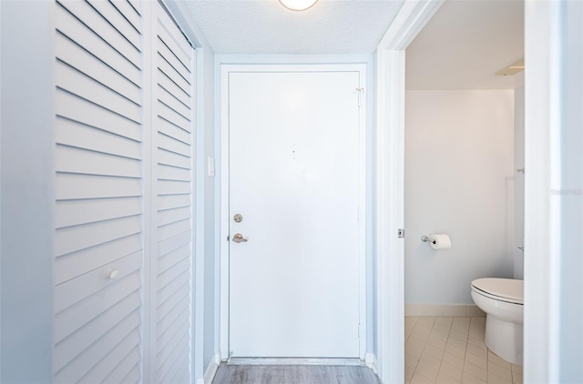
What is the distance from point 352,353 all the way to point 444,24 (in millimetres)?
2121

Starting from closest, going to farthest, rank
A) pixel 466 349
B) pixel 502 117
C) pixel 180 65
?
1. pixel 180 65
2. pixel 466 349
3. pixel 502 117

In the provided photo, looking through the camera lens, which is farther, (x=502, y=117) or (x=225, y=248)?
(x=502, y=117)

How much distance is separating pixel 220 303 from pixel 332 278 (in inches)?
30.4

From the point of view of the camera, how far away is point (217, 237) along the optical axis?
167 centimetres

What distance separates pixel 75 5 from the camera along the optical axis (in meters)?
0.62

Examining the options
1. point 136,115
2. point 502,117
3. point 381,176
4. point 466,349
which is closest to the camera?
point 136,115

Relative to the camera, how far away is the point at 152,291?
3.17 ft

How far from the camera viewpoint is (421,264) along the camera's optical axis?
2.37 m

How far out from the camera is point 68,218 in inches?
24.3

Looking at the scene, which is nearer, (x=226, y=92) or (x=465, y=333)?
(x=226, y=92)

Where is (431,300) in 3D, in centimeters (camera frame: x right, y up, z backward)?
(132, -103, -238)

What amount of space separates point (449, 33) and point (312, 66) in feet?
2.77

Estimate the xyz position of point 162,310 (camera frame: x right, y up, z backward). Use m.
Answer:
(-0.55, -0.51, -1.07)

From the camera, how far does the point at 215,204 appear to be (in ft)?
5.45

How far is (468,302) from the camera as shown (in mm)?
2352

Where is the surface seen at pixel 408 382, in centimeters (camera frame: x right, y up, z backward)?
(73, -118, -156)

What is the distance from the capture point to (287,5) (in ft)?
3.78

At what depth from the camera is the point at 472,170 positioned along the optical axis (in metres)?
2.34

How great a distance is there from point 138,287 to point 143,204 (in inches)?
11.6

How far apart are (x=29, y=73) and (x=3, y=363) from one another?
1.80 feet

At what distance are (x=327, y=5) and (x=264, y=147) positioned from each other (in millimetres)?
849

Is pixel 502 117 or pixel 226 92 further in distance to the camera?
pixel 502 117
